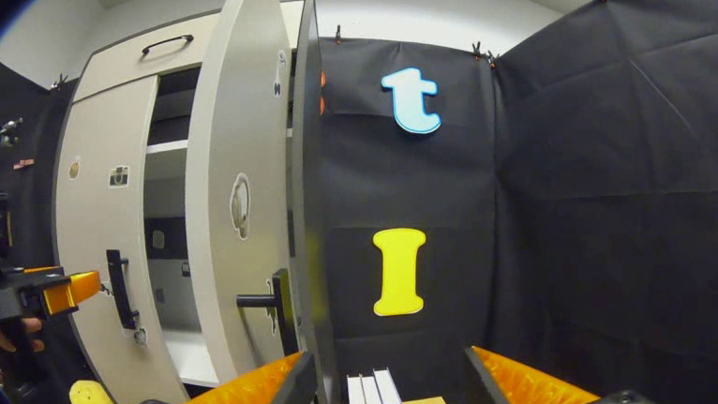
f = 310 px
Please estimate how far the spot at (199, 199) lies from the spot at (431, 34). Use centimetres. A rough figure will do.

136 centimetres.

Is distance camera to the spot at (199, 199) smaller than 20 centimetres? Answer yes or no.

Yes.

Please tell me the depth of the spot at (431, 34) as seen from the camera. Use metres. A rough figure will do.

1.13 metres.

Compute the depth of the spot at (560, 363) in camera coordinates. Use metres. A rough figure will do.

0.60 metres.

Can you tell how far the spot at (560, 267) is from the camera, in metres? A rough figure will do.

0.68 metres.

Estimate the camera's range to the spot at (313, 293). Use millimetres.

417 millimetres.

